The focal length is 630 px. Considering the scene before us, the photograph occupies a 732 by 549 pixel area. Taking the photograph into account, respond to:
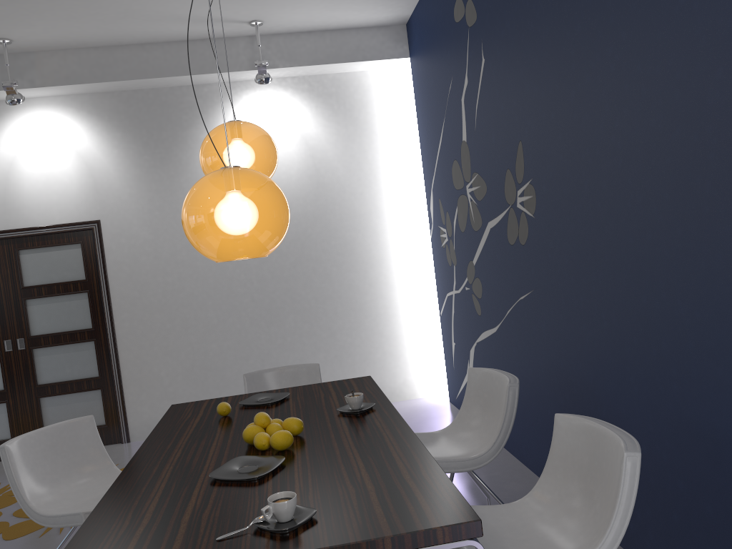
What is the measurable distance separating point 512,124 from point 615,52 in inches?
44.6

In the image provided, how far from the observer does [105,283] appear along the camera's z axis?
5769mm

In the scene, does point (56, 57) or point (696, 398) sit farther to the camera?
point (56, 57)

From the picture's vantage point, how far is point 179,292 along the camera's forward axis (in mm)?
5869

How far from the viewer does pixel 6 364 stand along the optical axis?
5.70 metres

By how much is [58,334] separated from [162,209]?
4.82ft

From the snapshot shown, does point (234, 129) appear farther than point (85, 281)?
No

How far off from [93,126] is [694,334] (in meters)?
5.28

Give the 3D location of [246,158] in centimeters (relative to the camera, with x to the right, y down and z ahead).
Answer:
(-52, -51, 277)

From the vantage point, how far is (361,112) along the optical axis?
238 inches

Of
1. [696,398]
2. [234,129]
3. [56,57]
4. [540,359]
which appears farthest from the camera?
[56,57]

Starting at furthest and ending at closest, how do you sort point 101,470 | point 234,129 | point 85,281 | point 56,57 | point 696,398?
point 85,281 → point 56,57 → point 101,470 → point 234,129 → point 696,398

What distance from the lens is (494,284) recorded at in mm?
4257

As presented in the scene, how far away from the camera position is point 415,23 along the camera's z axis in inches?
214

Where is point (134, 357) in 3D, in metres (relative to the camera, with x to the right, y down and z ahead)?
(-2.13, 0.77, 5.83)

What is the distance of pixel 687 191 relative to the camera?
7.08 ft

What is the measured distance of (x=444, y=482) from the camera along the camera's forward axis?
6.29 ft

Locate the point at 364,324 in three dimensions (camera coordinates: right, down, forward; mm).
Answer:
(-10, 486, 6110)

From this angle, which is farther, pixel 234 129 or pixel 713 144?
pixel 234 129

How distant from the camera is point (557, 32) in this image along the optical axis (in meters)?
2.94

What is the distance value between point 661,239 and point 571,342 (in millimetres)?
979

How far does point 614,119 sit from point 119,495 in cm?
233

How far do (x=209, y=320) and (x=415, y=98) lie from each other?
2.80 meters
